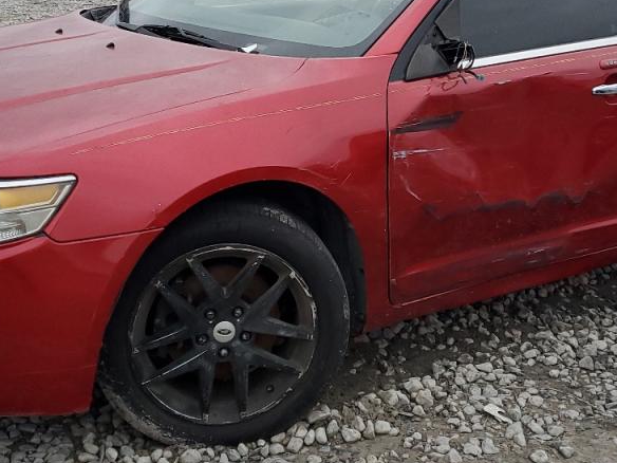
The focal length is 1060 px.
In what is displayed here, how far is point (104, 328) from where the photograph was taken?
9.64 feet

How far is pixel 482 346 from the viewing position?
160 inches

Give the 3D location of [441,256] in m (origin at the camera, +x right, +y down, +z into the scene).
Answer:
(0.45, 0.08, 3.57)

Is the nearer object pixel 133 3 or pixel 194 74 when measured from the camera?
pixel 194 74

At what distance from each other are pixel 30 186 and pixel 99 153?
0.21m

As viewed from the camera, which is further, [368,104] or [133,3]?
[133,3]

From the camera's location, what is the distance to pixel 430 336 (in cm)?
413

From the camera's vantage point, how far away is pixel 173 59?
339 cm

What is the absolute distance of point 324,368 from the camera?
334 centimetres

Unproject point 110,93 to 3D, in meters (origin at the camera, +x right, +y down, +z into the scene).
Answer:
(-0.59, -0.41, 3.10)

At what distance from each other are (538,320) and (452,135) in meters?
1.18

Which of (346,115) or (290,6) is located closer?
(346,115)

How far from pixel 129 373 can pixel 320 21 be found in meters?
1.37

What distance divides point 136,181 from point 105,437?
90 cm

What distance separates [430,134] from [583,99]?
0.73 m

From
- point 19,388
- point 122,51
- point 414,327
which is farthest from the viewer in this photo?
point 414,327

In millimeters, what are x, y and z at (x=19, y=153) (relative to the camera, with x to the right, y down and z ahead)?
(-769, -208, 2810)

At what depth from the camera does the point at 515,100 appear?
358cm

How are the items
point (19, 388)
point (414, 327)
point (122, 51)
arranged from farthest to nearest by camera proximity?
point (414, 327), point (122, 51), point (19, 388)

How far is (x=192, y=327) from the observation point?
3.12 metres

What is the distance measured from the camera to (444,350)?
4029mm

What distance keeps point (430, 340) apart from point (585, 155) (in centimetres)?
92

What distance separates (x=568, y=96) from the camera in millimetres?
3733
